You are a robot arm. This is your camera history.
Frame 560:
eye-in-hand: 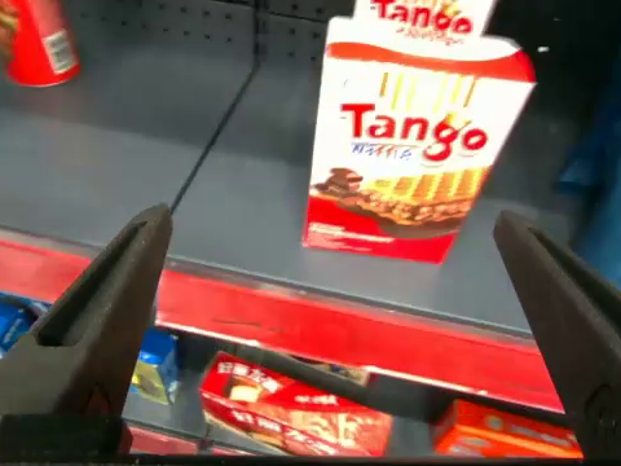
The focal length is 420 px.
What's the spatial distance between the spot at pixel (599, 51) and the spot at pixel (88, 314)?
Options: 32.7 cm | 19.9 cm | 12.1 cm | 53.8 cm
53.8 cm

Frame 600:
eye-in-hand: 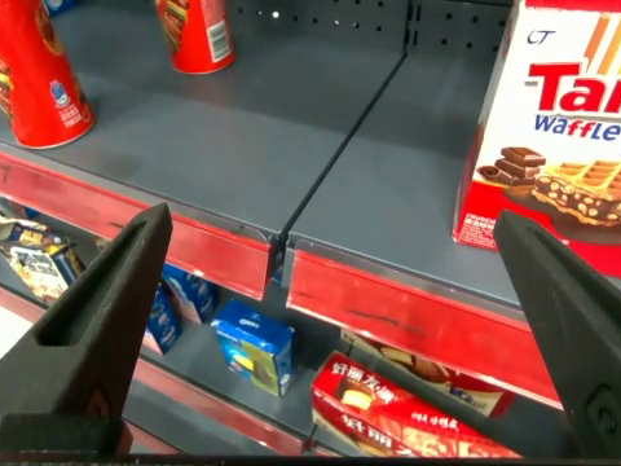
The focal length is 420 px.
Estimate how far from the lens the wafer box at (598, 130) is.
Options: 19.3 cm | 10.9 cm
19.3 cm

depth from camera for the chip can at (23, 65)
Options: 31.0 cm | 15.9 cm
31.0 cm

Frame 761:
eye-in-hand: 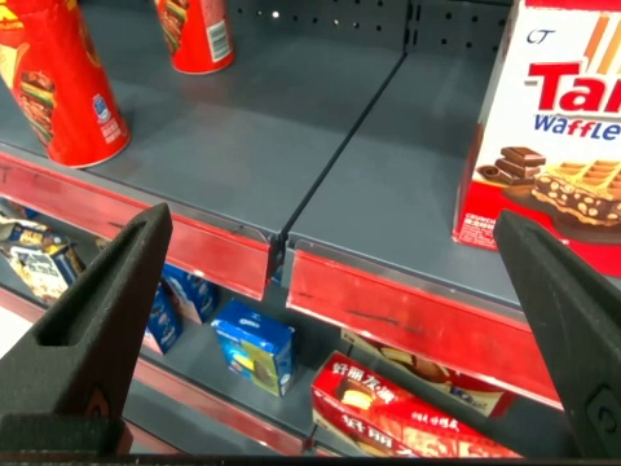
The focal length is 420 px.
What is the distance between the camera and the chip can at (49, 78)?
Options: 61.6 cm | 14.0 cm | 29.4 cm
29.4 cm

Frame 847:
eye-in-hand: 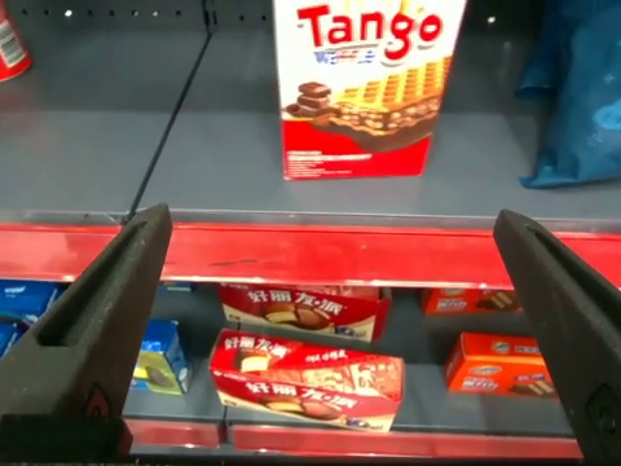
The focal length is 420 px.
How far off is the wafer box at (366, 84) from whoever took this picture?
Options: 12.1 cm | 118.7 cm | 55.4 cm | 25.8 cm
25.8 cm

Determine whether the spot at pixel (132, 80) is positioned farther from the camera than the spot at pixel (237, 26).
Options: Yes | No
No

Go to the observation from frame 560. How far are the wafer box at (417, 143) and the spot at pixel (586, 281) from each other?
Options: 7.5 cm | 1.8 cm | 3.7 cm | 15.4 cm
15.4 cm

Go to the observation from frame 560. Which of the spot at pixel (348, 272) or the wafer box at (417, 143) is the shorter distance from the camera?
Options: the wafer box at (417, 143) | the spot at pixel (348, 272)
the wafer box at (417, 143)

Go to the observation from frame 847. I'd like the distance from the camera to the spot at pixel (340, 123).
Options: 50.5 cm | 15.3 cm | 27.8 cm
27.8 cm

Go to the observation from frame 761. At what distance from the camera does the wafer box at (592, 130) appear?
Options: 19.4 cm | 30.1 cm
19.4 cm

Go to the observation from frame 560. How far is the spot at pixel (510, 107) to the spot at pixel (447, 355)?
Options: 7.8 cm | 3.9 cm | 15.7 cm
15.7 cm

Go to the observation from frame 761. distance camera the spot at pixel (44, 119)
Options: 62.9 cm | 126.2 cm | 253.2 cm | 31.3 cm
31.3 cm

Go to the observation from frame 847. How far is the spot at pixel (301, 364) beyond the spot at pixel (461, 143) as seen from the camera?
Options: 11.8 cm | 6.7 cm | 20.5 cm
20.5 cm

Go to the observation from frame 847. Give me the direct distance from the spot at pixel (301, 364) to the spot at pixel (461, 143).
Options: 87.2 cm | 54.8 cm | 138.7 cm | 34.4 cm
34.4 cm

